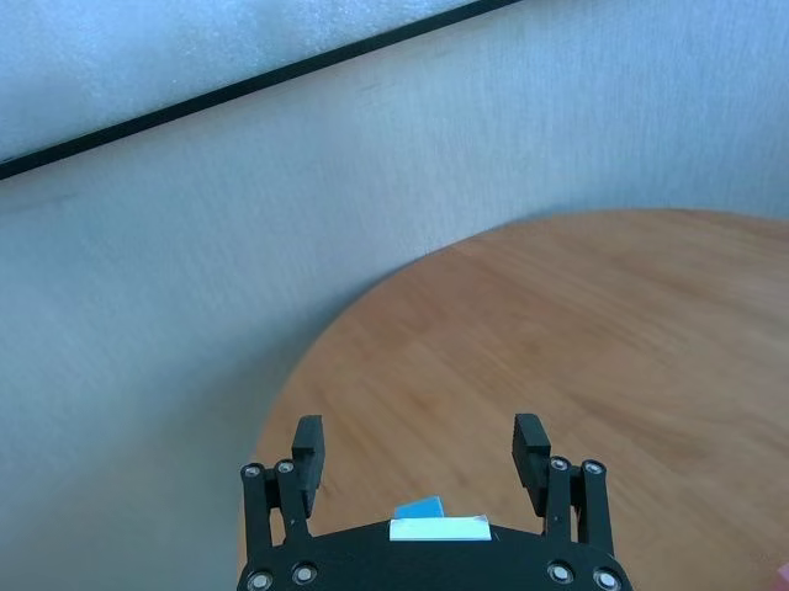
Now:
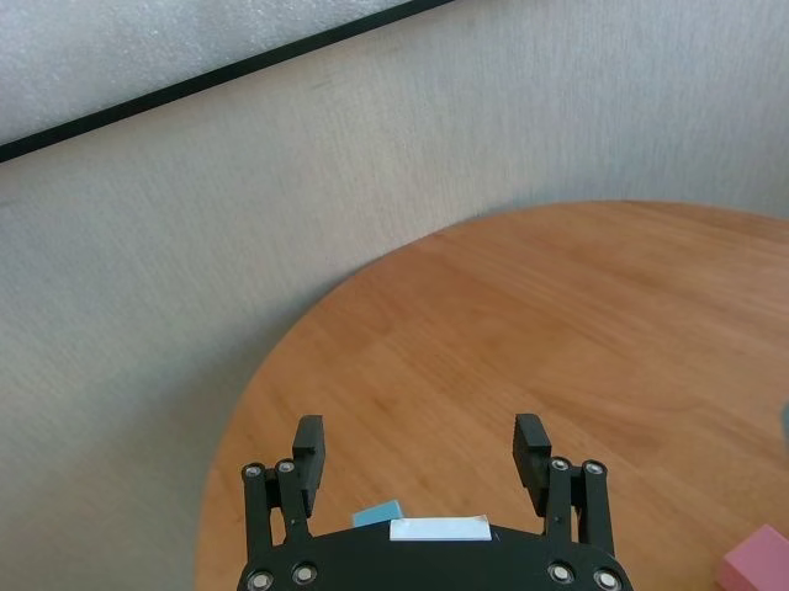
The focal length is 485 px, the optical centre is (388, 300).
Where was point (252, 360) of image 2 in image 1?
[288, 355]
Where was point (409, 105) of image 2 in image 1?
[455, 108]
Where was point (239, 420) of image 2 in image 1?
[280, 412]
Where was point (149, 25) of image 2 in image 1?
[211, 27]
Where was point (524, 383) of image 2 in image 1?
[565, 388]
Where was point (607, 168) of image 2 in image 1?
[649, 175]
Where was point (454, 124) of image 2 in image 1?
[498, 129]
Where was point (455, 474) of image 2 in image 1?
[495, 475]
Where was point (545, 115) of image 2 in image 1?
[589, 120]
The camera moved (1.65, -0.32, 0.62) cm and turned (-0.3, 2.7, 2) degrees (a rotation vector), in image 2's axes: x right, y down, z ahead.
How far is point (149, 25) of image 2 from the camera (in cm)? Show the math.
Same point in image 1: (211, 27)
Lens distortion: small
Without the rotation = (211, 27) rotated by (0.3, -2.7, -2) degrees = (174, 25)
Parallax in x = 174 - 149 = 25 px
Pixels from centre = 174 - 388 = -214 px
Depth = (focal length * move right - pixels from centre * move ahead) / parallax = (485 * 1.65 - (-214) * 0.62) / 25 = (800.25 - (-132.68)) / 25 = 932.93 / 25 = 37.3 cm
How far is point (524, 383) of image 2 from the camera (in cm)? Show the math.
Same point in image 1: (565, 388)
Lens distortion: small
Without the rotation = (565, 388) rotated by (0.3, -2.7, -2) degrees = (542, 378)
Parallax in x = 542 - 524 = 18 px
Pixels from centre = 542 - 388 = 154 px
Depth = (focal length * move right - pixels from centre * move ahead) / parallax = (485 * 1.65 - 154 * 0.62) / 18 = (800.25 - 95.48) / 18 = 704.77 / 18 = 39.2 cm
